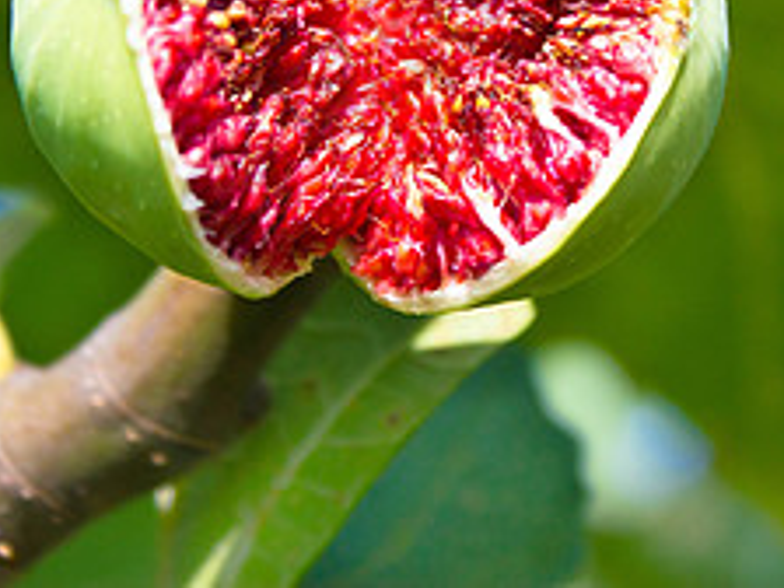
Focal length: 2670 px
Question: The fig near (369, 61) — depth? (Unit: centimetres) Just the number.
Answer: 23.1

